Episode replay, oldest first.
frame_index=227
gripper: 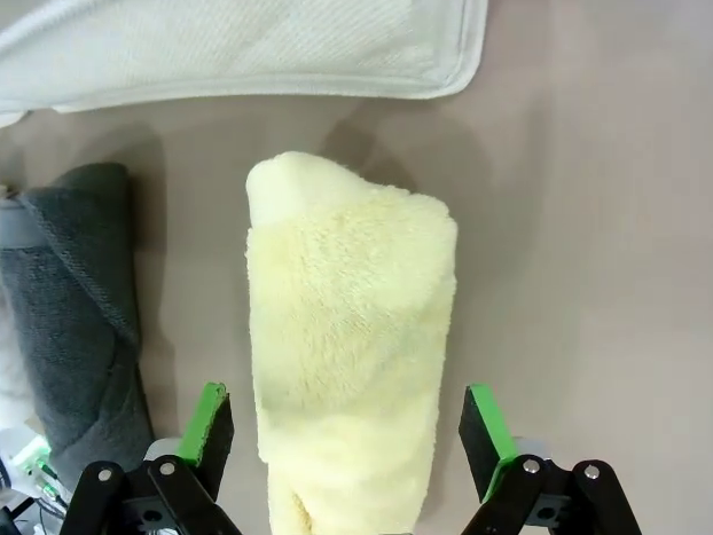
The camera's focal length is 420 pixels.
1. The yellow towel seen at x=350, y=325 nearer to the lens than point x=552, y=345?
Yes.
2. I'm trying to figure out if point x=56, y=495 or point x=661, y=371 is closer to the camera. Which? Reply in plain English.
Should be point x=661, y=371.
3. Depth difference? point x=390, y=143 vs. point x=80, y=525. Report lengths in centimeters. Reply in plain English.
It's 11.5 cm deeper.
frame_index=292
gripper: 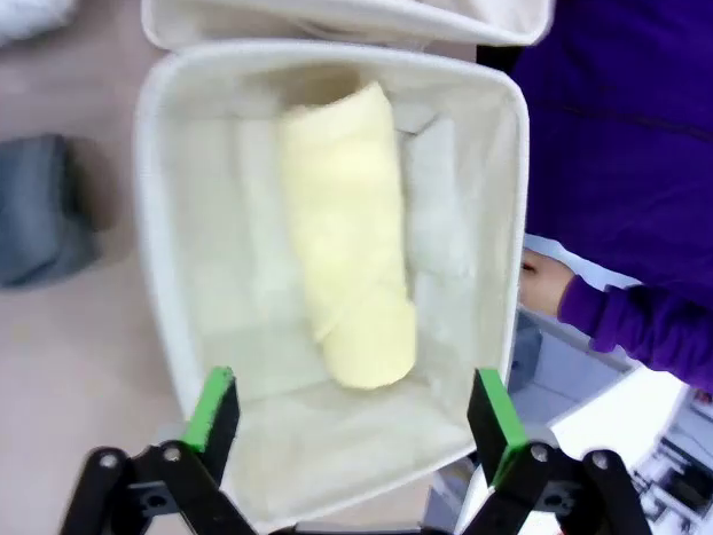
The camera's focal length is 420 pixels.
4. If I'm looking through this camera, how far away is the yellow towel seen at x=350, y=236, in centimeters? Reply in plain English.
Around 26.9 cm.
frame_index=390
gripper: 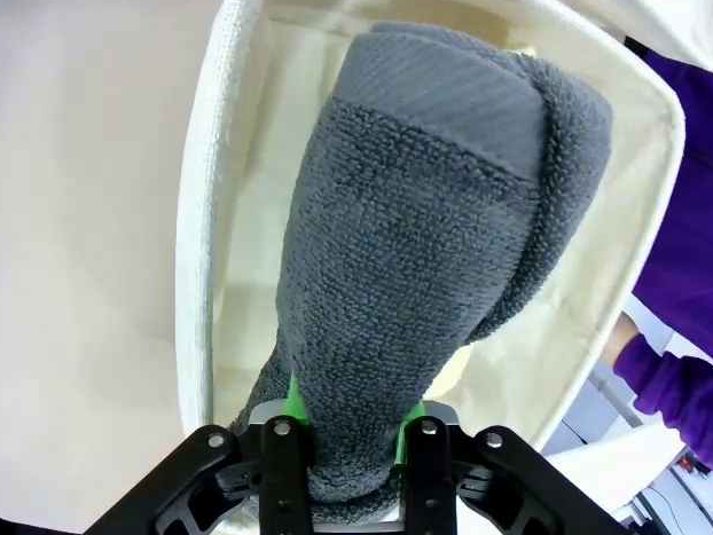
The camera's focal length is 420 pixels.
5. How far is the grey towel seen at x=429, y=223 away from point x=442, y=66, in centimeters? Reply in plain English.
About 3.5 cm.
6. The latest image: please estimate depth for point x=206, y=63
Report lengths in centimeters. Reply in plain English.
9.8 cm or so.
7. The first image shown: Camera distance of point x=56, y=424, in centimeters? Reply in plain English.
19.2 cm or so.
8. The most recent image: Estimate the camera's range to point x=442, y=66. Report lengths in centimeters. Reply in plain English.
The depth is 8.1 cm.
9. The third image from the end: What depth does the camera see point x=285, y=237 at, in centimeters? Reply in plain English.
Somewhere near 12.1 cm.
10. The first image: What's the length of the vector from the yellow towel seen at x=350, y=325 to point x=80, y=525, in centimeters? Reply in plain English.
I get 9.4 cm.
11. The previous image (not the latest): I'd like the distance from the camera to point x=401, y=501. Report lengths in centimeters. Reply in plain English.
About 49.5 cm.
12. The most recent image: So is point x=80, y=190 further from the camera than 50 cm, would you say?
No.
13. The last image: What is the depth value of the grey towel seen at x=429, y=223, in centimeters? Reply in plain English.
9.0 cm or so.
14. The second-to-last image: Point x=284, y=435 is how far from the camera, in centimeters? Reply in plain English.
Its depth is about 31.0 cm.
